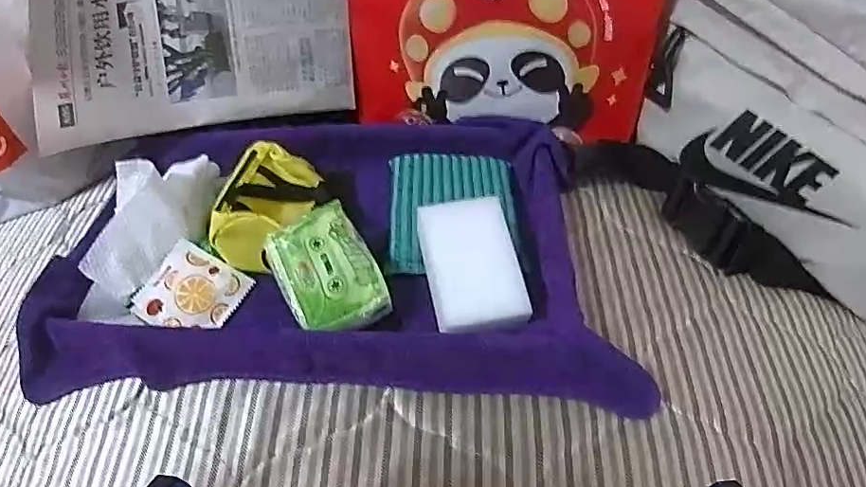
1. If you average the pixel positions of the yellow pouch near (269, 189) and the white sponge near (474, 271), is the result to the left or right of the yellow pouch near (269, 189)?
right
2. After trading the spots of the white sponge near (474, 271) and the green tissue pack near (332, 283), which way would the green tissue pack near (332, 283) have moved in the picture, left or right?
right
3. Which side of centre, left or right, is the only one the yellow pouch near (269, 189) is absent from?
right
